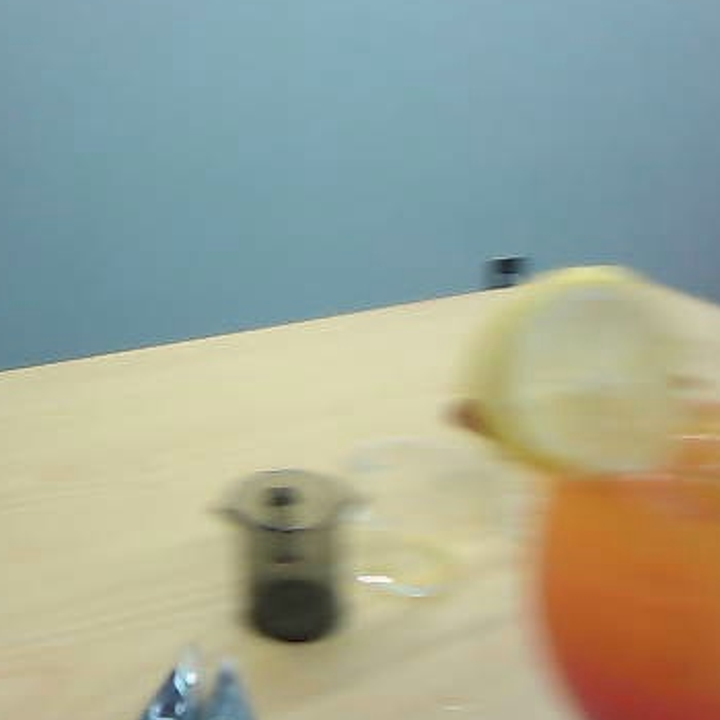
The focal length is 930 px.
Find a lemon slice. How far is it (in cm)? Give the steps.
Pixel: (570, 373)
Edges: (563, 271), (579, 470)
Apparent size = √((579 - 563)² + (470 - 271)²) = 200 px
Real size ≈ 4.4 cm
Distance from the camera = focal length · real size / apparent size = 930 · 4.4 / 200 = 20.5 cm
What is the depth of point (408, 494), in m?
0.564
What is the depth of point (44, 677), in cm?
41.5
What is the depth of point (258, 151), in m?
1.943
